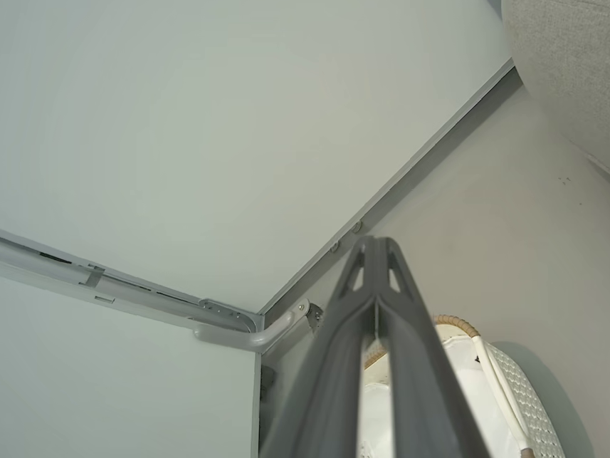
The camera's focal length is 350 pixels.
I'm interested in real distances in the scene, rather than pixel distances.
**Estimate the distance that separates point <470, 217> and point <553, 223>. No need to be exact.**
160 mm

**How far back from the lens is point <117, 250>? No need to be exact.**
866 mm

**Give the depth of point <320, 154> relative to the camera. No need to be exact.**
723 mm

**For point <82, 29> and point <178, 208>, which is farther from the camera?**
point <178, 208>

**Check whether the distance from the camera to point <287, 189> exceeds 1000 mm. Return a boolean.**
false

